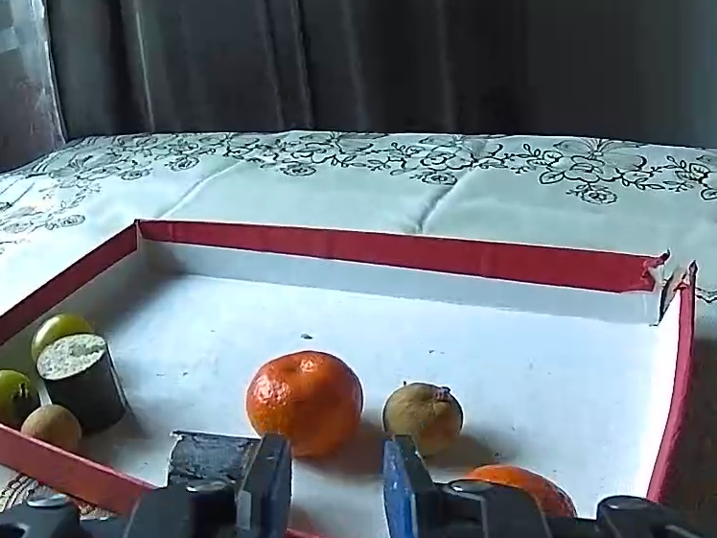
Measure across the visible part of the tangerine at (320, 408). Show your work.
Real size ~ 4.3 cm
Edge pixels: (258, 371), (355, 429)
Size in the image = sqrt((355 - 258)**2 + (429 - 371)**2) = 113 px
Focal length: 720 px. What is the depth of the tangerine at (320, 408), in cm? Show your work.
Distance = focal length * real size / size in the image = 720 * 4.3 / 113 = 27.4 cm
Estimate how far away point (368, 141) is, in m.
0.63
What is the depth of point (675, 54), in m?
1.01
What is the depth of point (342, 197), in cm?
51.5
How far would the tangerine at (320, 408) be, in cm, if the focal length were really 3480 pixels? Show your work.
Distance = focal length * real size / size in the image = 3480 * 4.3 / 113 = 132.4 cm
